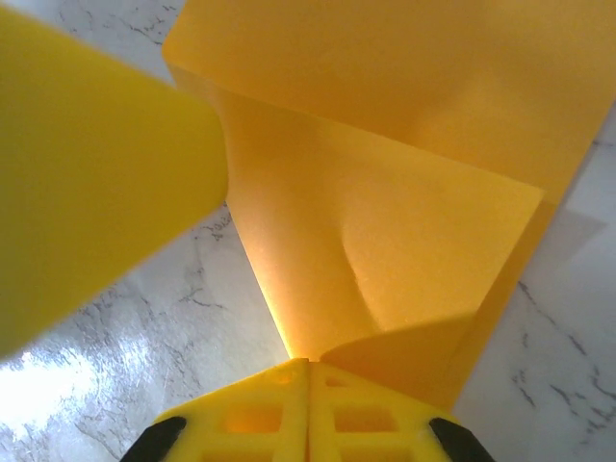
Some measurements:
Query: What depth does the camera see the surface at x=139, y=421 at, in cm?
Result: 13.4cm or so.
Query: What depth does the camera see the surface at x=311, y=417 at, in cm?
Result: 6.4cm or so.
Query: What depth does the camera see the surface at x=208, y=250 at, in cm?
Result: 11.2cm or so.
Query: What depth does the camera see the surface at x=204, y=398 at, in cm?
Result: 7.0cm or so.
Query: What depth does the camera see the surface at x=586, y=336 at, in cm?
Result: 6.7cm or so.
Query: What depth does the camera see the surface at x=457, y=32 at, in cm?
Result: 7.1cm or so.
